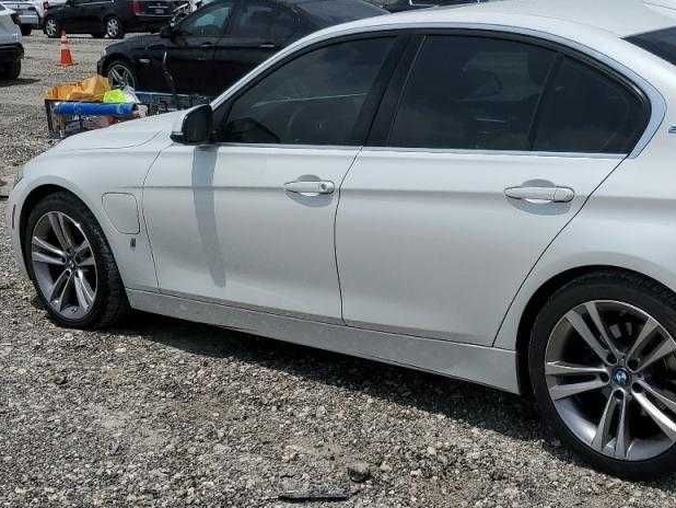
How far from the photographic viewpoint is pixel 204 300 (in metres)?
5.05

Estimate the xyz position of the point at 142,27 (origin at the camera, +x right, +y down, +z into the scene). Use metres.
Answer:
(-5.44, -6.36, 32.49)

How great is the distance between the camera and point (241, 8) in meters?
12.4

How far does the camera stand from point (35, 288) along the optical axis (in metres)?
6.13

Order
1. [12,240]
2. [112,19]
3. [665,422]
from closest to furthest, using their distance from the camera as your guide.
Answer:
[665,422]
[12,240]
[112,19]

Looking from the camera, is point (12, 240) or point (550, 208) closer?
point (550, 208)

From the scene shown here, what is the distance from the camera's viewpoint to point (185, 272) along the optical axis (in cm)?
511

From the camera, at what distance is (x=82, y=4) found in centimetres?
3398

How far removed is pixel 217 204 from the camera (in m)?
4.85

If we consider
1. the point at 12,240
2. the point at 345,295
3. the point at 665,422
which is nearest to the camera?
the point at 665,422

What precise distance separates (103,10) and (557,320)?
103 feet

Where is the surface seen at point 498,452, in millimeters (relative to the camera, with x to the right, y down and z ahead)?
(590, 732, 4087)

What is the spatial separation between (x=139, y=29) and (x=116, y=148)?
1109 inches

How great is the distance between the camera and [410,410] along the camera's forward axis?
4.54 metres

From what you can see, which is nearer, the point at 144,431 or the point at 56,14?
the point at 144,431

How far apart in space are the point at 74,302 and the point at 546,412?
2821 mm

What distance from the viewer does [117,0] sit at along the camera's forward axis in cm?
3269

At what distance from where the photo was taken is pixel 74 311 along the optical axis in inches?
227

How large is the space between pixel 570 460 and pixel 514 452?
22 cm

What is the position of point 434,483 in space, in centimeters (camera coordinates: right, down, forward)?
(34, 80, 391)

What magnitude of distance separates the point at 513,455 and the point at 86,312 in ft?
8.23

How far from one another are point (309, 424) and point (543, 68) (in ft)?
5.49

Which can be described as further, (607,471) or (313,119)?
(313,119)
